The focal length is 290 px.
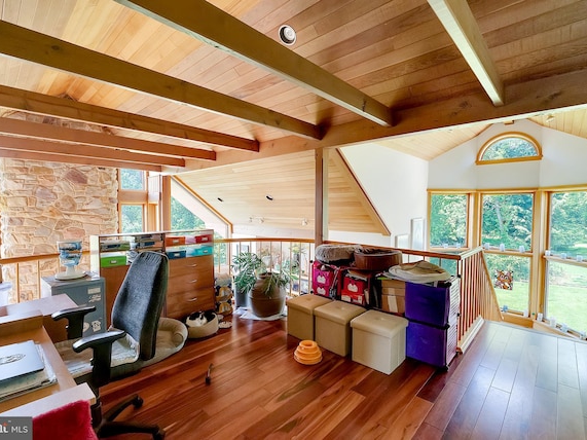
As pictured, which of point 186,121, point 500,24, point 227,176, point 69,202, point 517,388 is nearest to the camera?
point 500,24

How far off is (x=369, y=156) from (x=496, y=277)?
4.81 metres

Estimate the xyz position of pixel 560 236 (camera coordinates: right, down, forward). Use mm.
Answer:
(5383, 344, 5937)

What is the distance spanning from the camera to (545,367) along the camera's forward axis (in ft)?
8.18

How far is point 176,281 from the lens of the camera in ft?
10.8

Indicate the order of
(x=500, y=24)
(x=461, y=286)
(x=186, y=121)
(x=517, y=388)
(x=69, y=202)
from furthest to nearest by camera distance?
(x=69, y=202) → (x=186, y=121) → (x=461, y=286) → (x=517, y=388) → (x=500, y=24)

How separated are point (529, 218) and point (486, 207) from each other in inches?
34.0

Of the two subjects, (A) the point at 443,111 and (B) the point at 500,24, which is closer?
(B) the point at 500,24

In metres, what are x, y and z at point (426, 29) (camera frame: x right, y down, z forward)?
(0.82, -1.18, 1.81)

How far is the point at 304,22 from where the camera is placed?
1.94m

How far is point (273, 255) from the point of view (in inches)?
200

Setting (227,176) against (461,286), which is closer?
(461,286)

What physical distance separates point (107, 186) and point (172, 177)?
1651 millimetres

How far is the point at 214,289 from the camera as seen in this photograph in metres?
3.65

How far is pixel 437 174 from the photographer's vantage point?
7343 mm

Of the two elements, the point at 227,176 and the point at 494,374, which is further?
the point at 227,176

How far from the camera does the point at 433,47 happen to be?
1.95 metres

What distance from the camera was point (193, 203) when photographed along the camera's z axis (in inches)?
305

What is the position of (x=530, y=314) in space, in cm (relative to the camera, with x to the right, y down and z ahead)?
(505, 201, 626)

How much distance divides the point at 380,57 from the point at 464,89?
2.37 feet

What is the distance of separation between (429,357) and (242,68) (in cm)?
292

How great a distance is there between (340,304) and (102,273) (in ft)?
8.15

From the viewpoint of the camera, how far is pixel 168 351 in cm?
194
